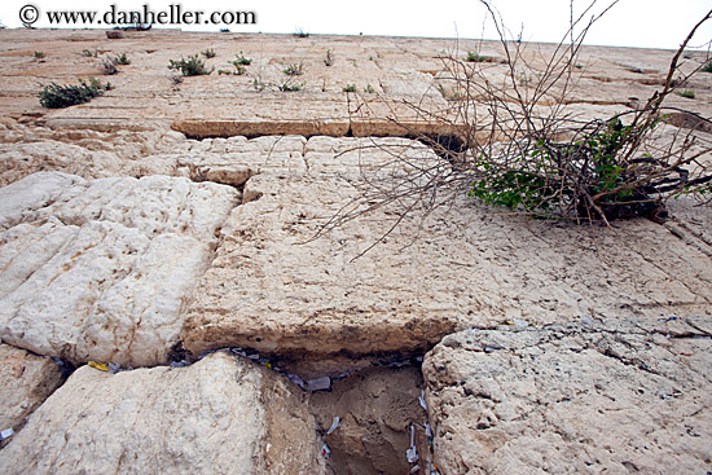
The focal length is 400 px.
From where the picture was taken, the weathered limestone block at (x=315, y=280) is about 6.3 feet away.
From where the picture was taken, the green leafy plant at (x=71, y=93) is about 12.4 feet away.
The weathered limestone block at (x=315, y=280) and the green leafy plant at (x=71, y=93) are 11.4 feet apart.
